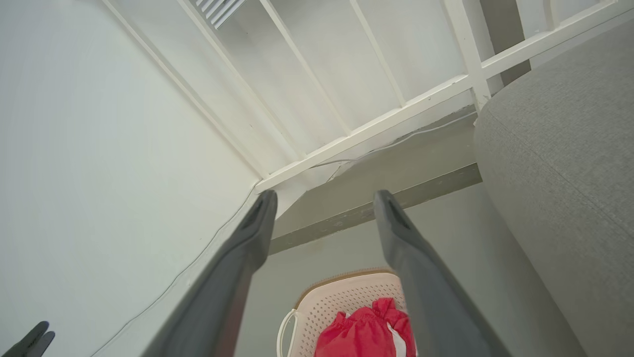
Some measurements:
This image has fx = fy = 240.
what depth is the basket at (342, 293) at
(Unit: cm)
55.3 cm
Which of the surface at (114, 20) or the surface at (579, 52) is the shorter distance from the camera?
the surface at (579, 52)
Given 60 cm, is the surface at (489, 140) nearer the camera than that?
yes
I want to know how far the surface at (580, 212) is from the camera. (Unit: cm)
21.5 cm
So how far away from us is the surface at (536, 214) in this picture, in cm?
27.5 cm
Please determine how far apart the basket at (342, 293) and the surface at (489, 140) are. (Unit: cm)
42.6 cm
